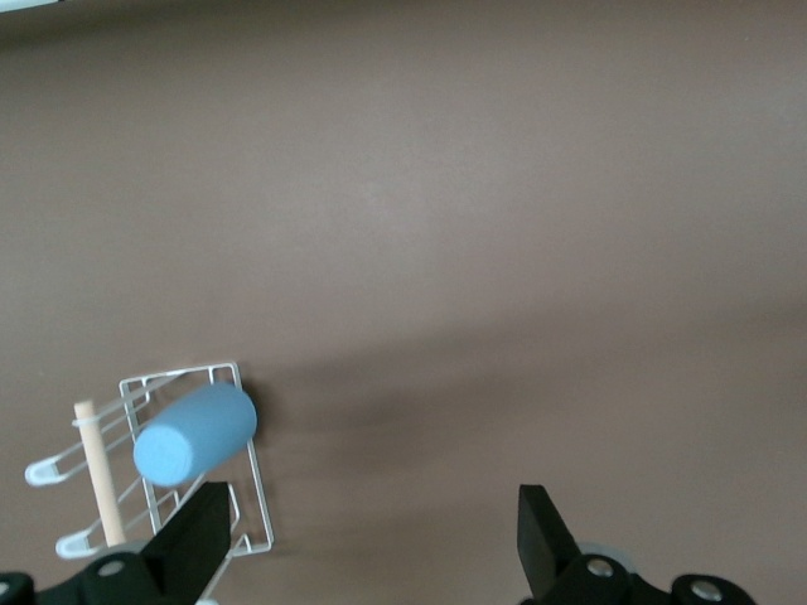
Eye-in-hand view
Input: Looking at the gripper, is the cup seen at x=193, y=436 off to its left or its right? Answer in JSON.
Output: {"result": "left"}
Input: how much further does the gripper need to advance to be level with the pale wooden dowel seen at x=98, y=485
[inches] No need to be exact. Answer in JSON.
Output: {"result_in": 9}
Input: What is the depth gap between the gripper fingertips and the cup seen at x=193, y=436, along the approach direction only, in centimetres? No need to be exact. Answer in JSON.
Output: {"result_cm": 26}
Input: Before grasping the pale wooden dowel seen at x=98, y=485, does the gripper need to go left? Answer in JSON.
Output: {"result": true}
